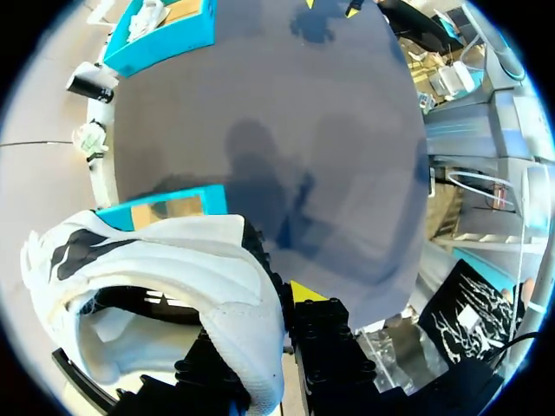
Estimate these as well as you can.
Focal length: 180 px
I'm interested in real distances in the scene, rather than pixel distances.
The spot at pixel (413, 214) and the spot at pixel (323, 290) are 38.1 cm apart.
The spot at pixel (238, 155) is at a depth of 40.0 cm.
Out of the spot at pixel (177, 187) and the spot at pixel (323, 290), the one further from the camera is the spot at pixel (323, 290).
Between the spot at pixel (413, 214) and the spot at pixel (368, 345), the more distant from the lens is the spot at pixel (368, 345).
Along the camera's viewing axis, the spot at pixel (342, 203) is 44.6 cm out.
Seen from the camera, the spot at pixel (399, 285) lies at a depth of 53.7 cm.
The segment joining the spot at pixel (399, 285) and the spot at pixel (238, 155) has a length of 69.9 cm.
